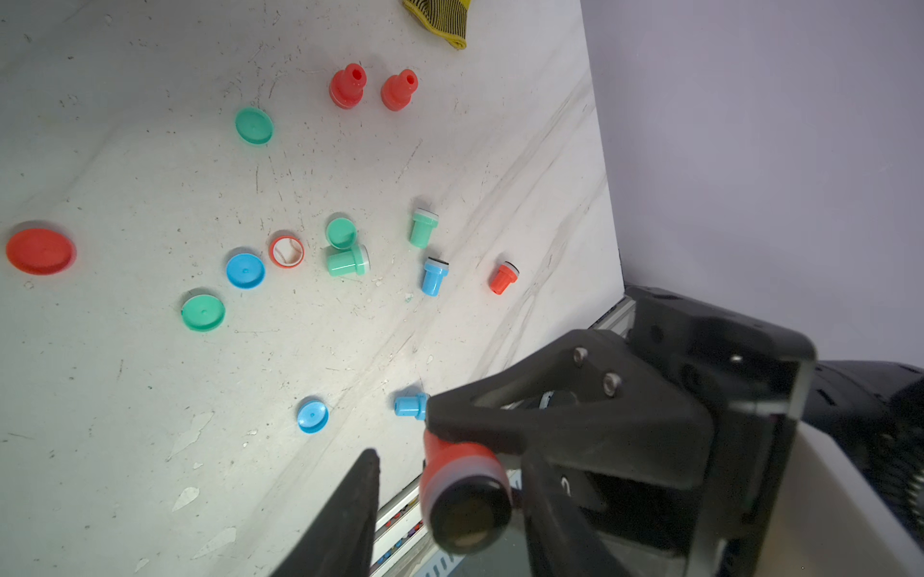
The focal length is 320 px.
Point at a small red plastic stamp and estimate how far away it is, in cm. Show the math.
Position in the image: (459, 471)
Edges: (419, 490), (512, 498)
Apparent span = √((512 − 419)² + (498 − 490)²) = 93 px
Physical span ≈ 2.6 cm
Depth = focal length × physical span ÷ apparent span = 320 × 2.6 ÷ 93 = 8.9 cm
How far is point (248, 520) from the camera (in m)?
0.273
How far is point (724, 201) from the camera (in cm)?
48.4
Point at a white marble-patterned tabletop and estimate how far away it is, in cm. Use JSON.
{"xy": [150, 400], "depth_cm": 23.3}
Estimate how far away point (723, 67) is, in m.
0.431
